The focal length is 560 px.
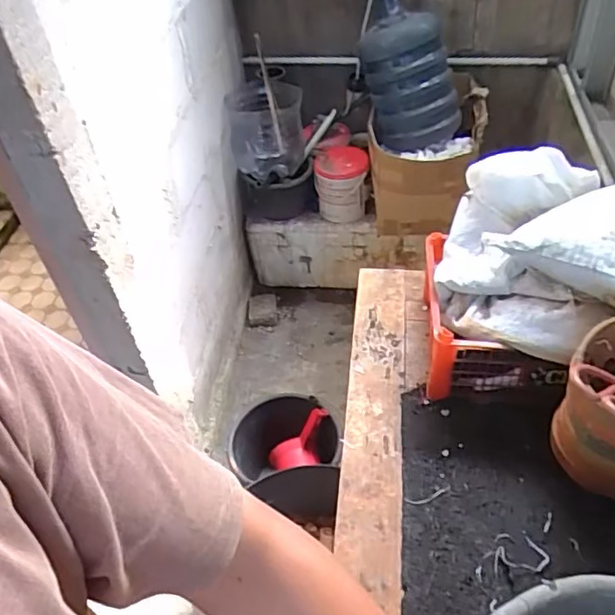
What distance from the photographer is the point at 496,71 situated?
1676mm

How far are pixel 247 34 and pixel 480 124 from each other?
703 mm

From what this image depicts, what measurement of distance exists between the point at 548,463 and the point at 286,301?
1.28 m

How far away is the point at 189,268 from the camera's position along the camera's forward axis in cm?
141.2

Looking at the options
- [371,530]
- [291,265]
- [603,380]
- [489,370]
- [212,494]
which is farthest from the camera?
[291,265]

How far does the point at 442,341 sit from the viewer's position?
0.83 metres

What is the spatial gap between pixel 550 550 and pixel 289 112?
1.39 meters

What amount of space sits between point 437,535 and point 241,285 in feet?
4.09

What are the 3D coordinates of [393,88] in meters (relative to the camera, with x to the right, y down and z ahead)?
(0.233, -0.595, 1.521)

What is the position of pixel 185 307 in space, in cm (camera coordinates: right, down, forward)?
(-30.6, 0.1, 139.9)

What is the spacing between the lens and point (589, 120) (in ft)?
4.82

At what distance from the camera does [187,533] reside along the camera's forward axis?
0.32 meters

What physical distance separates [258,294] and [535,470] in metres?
1.33

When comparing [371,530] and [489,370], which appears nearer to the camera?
[371,530]

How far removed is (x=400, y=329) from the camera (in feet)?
3.38

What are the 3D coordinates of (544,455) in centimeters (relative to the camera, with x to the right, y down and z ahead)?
(36.0, 22.4, 85.0)

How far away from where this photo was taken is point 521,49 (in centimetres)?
172.5

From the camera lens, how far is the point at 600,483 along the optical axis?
0.71 meters

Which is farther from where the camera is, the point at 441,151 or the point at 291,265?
the point at 291,265

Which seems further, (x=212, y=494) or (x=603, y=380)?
(x=603, y=380)

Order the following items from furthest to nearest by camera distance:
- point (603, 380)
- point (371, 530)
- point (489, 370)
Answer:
point (489, 370) > point (371, 530) > point (603, 380)

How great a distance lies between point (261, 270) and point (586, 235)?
1363mm

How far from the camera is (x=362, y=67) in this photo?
155.8 cm
